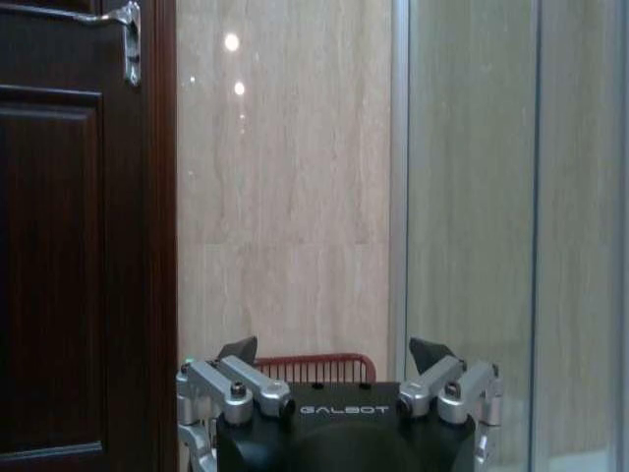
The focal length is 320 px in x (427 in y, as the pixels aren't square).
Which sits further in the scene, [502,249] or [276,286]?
[276,286]

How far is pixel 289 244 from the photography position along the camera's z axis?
2.378ft

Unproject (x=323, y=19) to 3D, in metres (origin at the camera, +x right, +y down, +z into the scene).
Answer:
(0.011, -0.386, 0.732)

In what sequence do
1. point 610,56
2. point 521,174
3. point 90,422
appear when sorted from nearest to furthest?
point 610,56
point 521,174
point 90,422

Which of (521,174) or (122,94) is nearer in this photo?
(521,174)

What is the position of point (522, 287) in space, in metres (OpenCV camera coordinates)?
(0.278, 0.047, 0.431)

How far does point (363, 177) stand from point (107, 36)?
0.647 m

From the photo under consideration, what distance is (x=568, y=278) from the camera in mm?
382

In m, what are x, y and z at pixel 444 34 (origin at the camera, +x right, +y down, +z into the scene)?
(0.241, -0.297, 0.605)

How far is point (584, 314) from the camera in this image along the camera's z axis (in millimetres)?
368

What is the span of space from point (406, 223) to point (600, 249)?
1.273ft

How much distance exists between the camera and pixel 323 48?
73.3 centimetres

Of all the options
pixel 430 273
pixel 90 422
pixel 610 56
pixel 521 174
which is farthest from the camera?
pixel 90 422

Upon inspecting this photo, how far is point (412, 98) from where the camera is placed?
28.29 inches

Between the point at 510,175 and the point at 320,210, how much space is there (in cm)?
39.2

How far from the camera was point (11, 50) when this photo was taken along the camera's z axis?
0.696 m

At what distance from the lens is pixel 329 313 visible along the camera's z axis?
0.743 meters

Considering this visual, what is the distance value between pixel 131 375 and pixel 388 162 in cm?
73.3

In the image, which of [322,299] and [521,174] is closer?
[521,174]

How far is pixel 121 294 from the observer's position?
0.754 metres

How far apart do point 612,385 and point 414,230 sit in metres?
0.396

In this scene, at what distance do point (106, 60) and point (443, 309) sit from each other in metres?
0.851

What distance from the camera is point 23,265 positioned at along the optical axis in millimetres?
714
